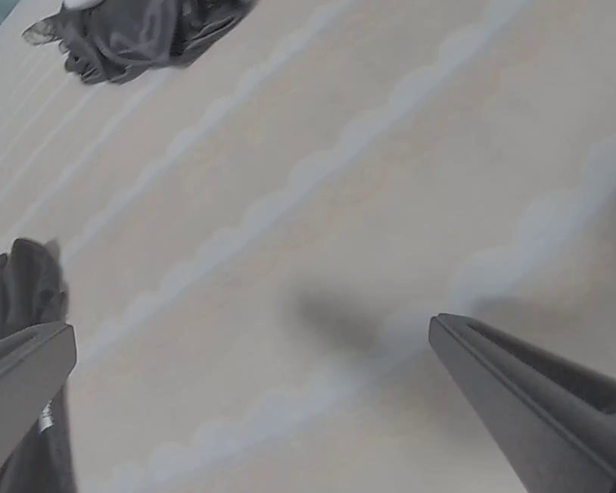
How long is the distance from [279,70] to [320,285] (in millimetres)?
118

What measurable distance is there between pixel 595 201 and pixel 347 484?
11.8 centimetres

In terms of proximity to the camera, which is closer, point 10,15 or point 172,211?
point 172,211

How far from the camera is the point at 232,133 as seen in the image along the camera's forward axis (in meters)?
0.200

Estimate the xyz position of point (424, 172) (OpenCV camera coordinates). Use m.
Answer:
(0.044, -0.026, 0.145)

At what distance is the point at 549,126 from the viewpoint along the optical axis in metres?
0.125

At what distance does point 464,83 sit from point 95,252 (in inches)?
8.83

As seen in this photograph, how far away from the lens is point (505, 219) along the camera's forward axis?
127 millimetres

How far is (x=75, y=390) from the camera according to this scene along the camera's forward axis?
0.201 metres

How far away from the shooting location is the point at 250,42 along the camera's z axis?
21.5 cm

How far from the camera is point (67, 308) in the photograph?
226mm

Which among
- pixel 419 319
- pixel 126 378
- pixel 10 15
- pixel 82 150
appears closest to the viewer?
pixel 419 319

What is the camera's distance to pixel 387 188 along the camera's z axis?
0.151 m

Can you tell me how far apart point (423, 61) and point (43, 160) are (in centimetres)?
33.7

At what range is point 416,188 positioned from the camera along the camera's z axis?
0.477ft

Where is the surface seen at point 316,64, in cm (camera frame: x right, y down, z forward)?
(0.6, -9.0, 18.5)

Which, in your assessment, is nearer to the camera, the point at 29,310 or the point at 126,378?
the point at 126,378

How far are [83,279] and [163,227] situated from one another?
7.3cm

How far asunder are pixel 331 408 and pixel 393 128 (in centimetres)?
10.7

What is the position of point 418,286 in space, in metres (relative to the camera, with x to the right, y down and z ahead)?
(0.037, 0.014, 0.136)

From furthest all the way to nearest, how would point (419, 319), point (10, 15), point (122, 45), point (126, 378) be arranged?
1. point (10, 15)
2. point (122, 45)
3. point (126, 378)
4. point (419, 319)

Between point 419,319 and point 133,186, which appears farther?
point 133,186

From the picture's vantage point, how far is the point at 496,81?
0.138 m
